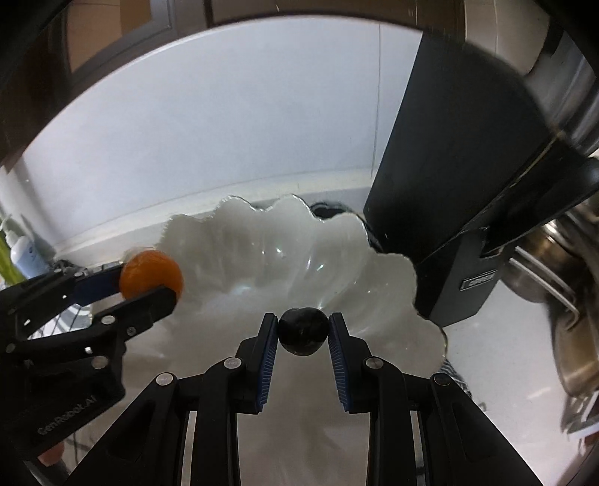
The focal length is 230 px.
At what distance from the camera does the surface at (348, 124) appear? Roughly is fine.
Answer:
9 inches
At what distance from the camera does the surface at (377, 99) appear? Roughly is fine.
Answer:
8 inches
At what distance from the camera does the surface at (239, 158) appear? Roughly is fine.
Answer:
9 inches
At what distance from the camera does the surface at (305, 324) appear? Roughly is fine.
Answer:
4 inches
At what distance from the camera does the surface at (368, 138) appear? Roughly is fine.
Answer:
9 inches
At what distance from the camera does the surface at (121, 147) appear? Roughly is fine.
Answer:
7 inches
Quick one: depth of the surface at (387, 88)? Roughly is fine.
Answer:
7 inches
